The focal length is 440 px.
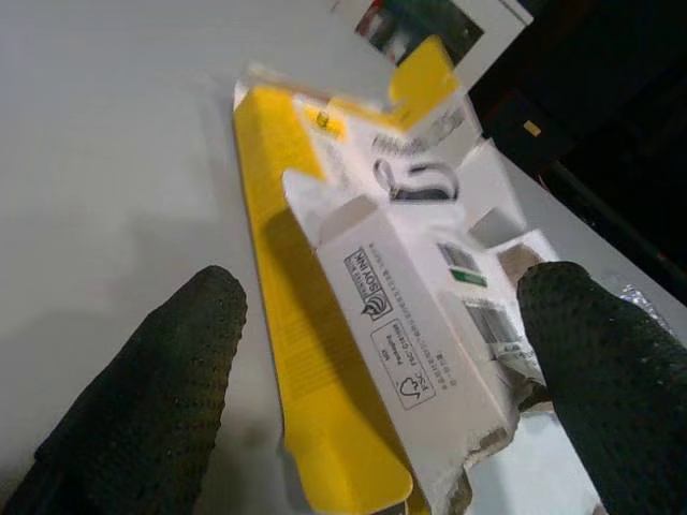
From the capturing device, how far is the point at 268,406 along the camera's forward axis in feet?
0.43

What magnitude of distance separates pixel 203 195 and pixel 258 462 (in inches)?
4.01

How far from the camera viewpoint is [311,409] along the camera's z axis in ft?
0.41

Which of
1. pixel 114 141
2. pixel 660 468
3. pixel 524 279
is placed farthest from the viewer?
pixel 114 141

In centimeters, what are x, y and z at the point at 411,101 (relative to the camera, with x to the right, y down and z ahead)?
(3.4, -7.9, 21.8)

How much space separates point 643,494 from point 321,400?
0.08 m

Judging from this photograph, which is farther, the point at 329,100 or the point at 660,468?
the point at 329,100

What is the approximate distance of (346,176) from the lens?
0.569 feet

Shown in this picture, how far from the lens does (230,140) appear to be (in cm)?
20.8

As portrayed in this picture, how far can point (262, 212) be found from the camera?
6.34 inches

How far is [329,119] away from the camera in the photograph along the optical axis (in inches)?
7.47

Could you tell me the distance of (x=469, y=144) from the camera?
0.20 meters

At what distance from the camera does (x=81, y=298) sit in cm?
11.6

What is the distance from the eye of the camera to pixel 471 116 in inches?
7.78

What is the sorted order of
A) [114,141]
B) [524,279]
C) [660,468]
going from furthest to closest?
[114,141] > [524,279] > [660,468]

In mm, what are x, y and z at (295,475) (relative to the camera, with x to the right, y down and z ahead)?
(-14, 62, 121)

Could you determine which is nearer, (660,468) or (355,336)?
(660,468)

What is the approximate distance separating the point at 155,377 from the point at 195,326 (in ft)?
0.05

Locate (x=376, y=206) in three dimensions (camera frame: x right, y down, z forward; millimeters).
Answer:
(9, -14, 120)

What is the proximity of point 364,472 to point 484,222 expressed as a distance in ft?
0.38

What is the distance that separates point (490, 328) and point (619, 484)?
5.8 centimetres

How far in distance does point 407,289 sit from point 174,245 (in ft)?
0.27
